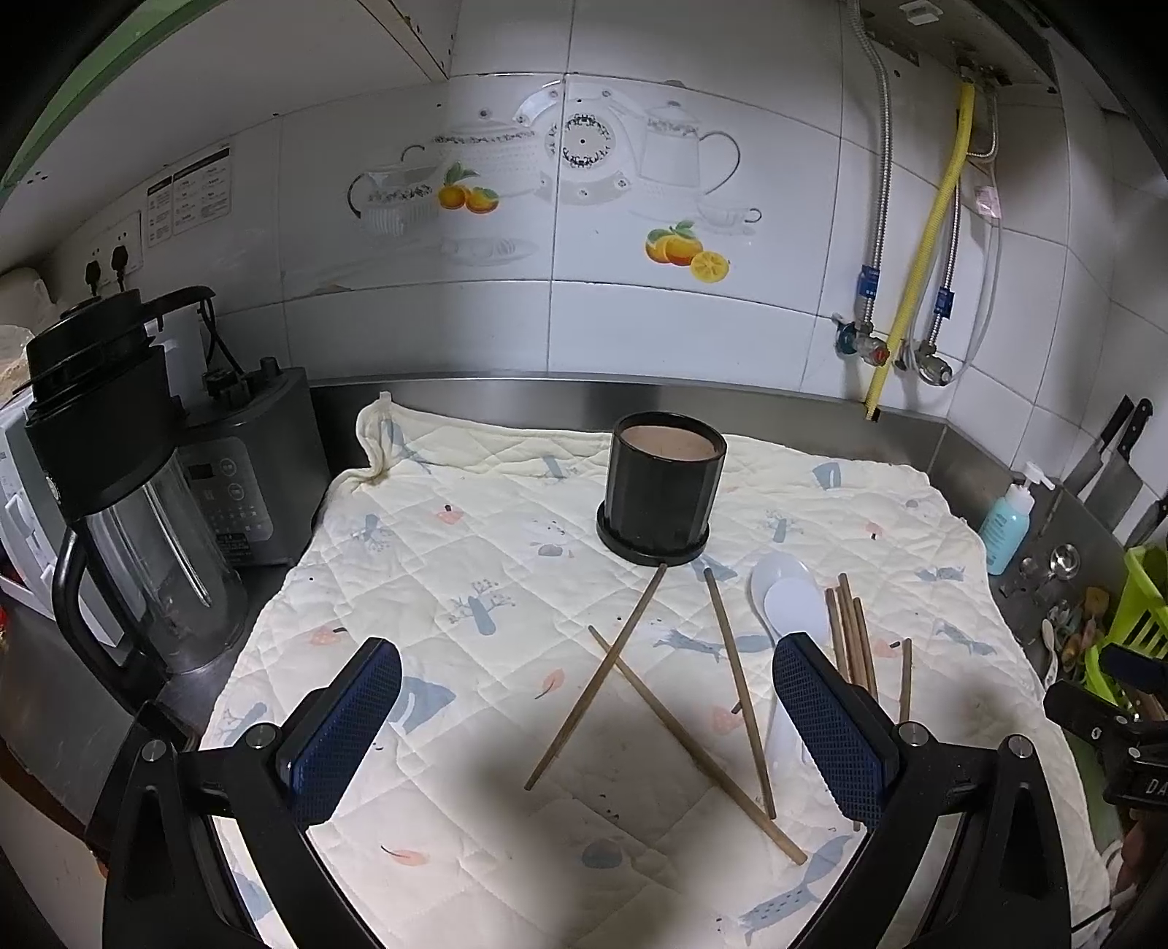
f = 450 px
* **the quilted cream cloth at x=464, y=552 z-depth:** 40.3 cm
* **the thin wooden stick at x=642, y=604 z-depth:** 36.7 cm
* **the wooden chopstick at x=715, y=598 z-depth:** 37.8 cm
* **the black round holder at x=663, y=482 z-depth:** 36.5 cm
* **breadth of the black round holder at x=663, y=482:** 9.6 cm
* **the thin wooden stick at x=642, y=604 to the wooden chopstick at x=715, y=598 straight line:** 6.7 cm
